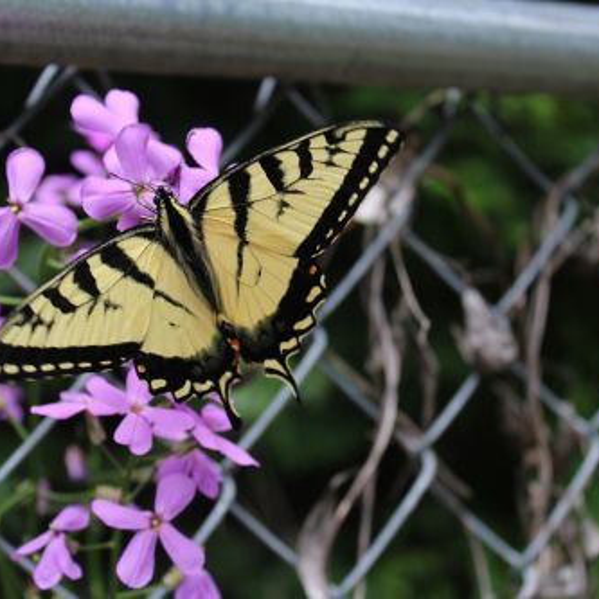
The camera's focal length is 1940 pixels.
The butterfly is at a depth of 363 millimetres.
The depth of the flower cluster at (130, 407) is 355 millimetres.
